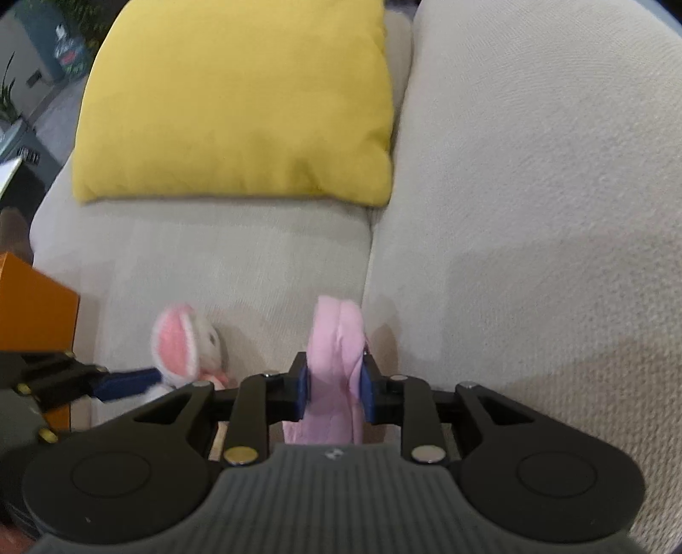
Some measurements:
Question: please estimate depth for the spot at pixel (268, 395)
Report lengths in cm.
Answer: 9.1cm from the camera.

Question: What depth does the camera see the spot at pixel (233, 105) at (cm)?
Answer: The camera is 23.5cm from the spot at pixel (233, 105).

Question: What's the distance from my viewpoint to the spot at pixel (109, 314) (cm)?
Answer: Looks like 27.4cm.

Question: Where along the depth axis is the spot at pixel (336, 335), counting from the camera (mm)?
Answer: 129mm from the camera.

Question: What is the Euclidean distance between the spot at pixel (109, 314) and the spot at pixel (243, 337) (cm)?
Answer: Around 16.9cm, point to point.

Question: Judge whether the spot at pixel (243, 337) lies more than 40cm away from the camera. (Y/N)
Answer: N

